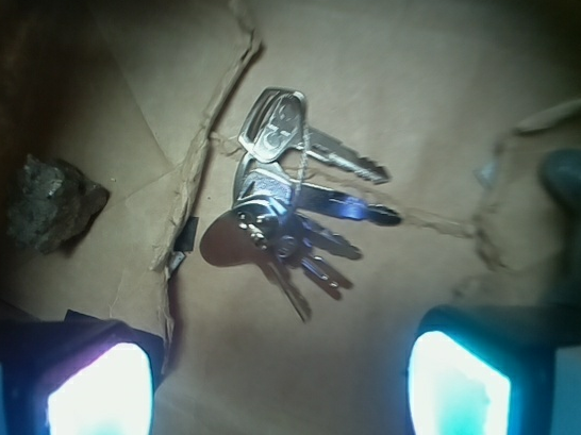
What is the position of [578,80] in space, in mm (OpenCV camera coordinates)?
(101, -48, 119)

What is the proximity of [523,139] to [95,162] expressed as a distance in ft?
0.518

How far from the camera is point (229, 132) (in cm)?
13.1

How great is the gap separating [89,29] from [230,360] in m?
0.147

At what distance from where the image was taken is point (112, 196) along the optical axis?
135 millimetres

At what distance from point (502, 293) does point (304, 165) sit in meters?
0.082

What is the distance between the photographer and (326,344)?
12.9cm

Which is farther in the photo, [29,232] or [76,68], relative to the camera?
[76,68]

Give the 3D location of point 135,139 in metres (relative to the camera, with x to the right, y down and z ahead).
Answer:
(-0.061, -0.031, 0.134)

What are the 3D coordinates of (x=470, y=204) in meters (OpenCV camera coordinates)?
(0.063, -0.004, 0.124)

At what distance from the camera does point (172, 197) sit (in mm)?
131

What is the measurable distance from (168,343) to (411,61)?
137 millimetres

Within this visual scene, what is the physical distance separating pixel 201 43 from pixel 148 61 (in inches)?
0.90

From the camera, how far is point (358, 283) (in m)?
0.128

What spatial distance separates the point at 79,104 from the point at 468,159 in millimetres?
152

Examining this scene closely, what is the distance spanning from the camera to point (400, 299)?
127 millimetres

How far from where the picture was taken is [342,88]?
0.420 ft

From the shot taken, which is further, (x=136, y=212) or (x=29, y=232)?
(x=136, y=212)

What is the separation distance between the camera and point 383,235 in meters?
0.127

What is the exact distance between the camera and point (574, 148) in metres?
0.113
